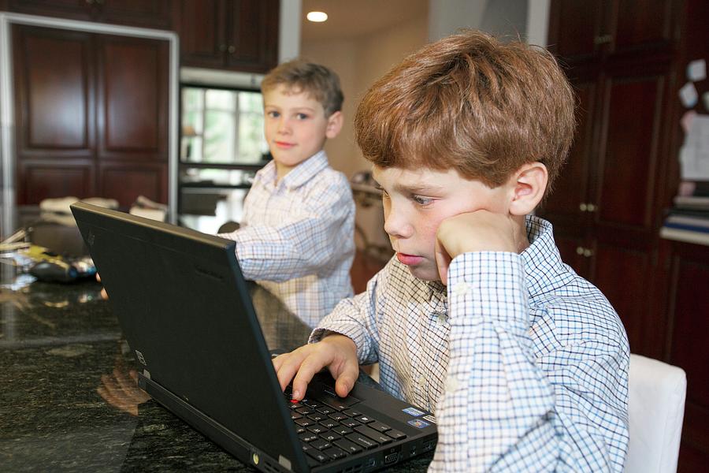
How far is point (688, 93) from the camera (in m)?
2.580
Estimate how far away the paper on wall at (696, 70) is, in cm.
256.8
